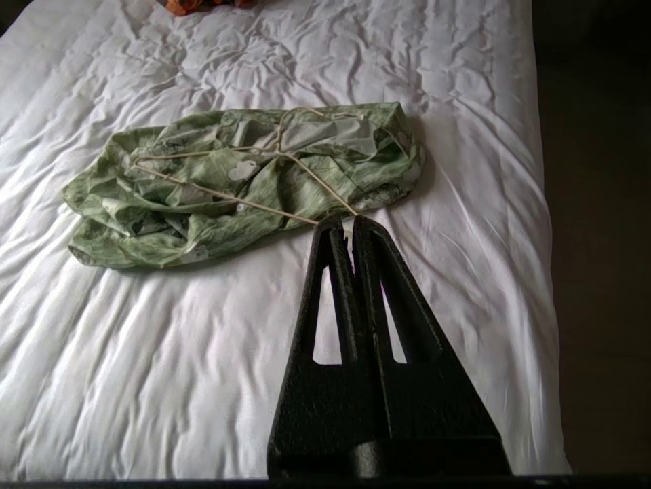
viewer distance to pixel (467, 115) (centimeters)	78
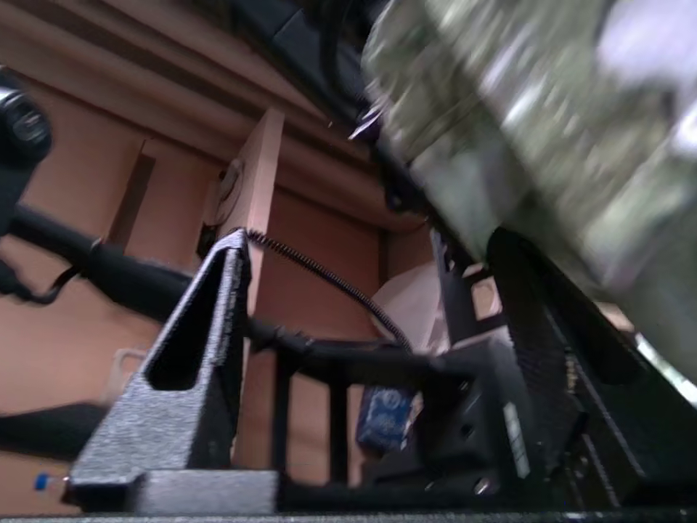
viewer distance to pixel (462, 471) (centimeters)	27
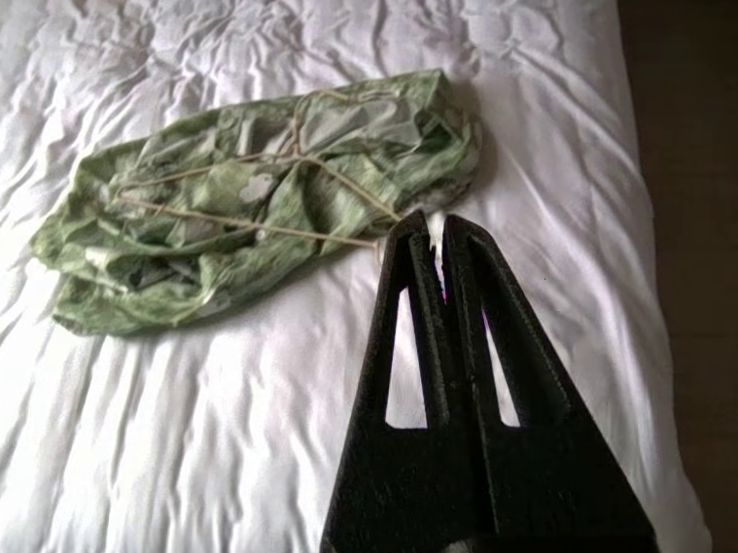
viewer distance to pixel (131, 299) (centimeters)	73
